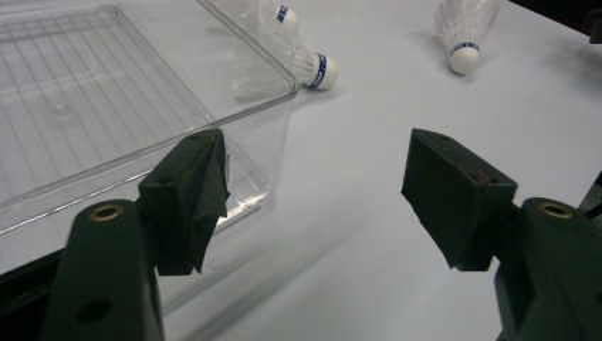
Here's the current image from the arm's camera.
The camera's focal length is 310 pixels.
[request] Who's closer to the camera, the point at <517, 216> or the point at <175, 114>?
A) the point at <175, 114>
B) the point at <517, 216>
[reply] B
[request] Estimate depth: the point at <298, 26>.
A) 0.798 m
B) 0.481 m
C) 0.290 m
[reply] C
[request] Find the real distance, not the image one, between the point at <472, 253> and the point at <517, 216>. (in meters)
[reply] 0.015 m
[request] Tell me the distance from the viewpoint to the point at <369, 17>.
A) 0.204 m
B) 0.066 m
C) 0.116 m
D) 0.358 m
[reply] D
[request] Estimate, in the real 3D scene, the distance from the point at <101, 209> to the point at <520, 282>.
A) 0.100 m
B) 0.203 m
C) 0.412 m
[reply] A
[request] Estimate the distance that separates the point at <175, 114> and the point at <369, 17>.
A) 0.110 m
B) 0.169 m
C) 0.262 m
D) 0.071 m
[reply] C
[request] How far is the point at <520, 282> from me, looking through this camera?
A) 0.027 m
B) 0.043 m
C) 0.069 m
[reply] C
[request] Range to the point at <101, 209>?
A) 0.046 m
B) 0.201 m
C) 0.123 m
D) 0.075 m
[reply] D
